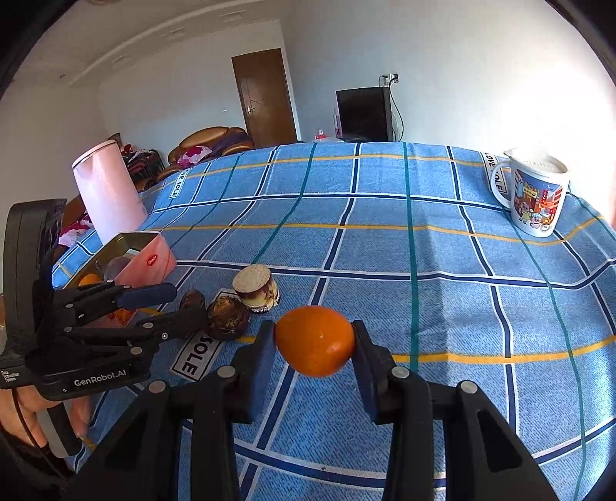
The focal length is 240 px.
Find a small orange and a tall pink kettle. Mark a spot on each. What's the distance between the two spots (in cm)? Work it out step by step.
Small orange: at (315, 338), depth ≈ 9.8 cm
Tall pink kettle: at (114, 205), depth ≈ 35.7 cm
Offset across the image ≈ 44.1 cm
Depth offset = 35.7 - 9.8 = 25.9 cm
Straight-line distance = √(offset across the image² + depth offset²) = √(44.1² + 25.9²) = 51.1 cm
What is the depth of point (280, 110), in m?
3.626
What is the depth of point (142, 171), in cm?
287.8
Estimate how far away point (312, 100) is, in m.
2.751
